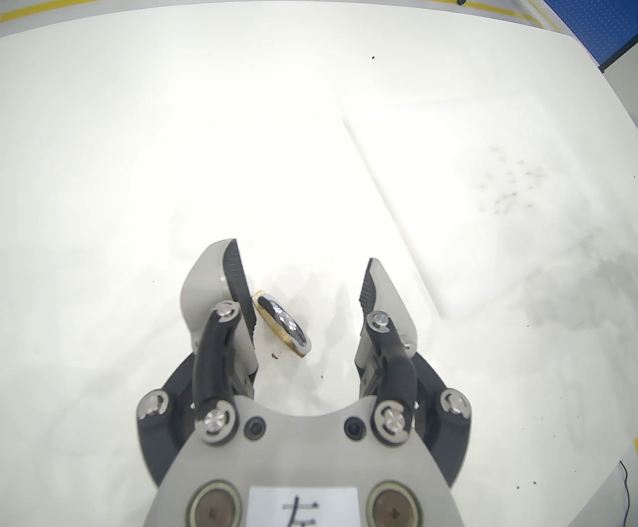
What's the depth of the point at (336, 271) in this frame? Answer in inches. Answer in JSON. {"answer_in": 7.2}
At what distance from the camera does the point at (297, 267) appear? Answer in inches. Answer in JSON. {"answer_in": 6.9}
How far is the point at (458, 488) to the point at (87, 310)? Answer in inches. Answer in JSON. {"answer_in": 11.4}
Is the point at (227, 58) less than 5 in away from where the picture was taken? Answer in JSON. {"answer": false}
